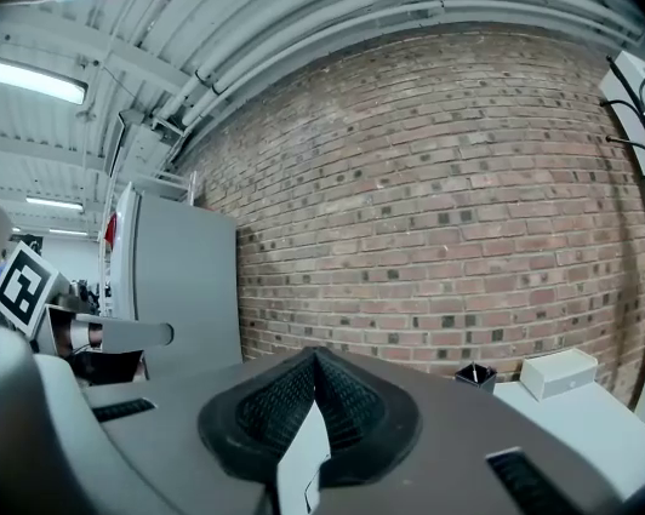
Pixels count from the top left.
1. Can you tell how far point 210,194 is from the camera? Tell me briefly.
The camera is 120.8cm from point 210,194.
2. How much farther off is point 283,158 than point 366,130? Tell me briefly.
The gap is 19.7cm.
3. dist point 283,158 to point 260,262? Tell me briefly.
Looks like 57.2cm.
4. Point 260,262 and point 212,247: which is further from the camera? Tell me briefly.
Farther: point 260,262
